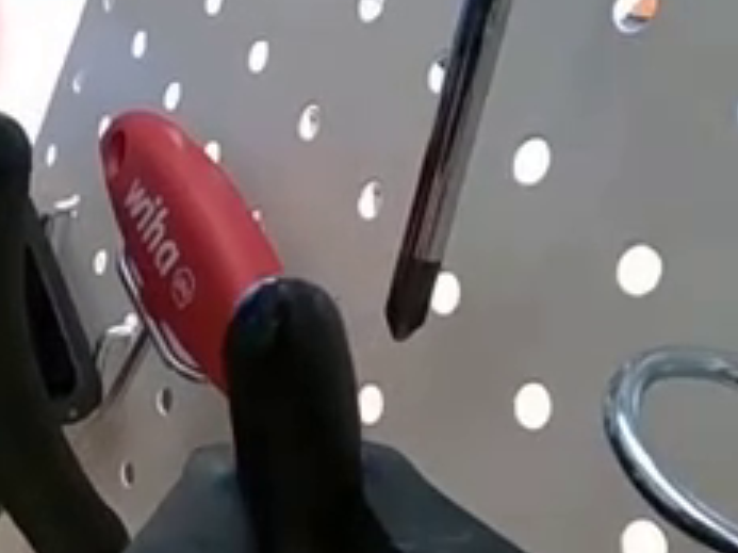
Give the depth of the point at x=324, y=343 relative to the camera.
About 0.091 m from the camera.
Give the depth of the point at x=464, y=522 relative to the camera.
About 0.088 m from the camera.
Give the depth of the point at x=253, y=327 relative to the camera.
About 0.090 m from the camera.
Give the depth of the point at x=193, y=490 relative to the camera.
About 0.092 m from the camera.
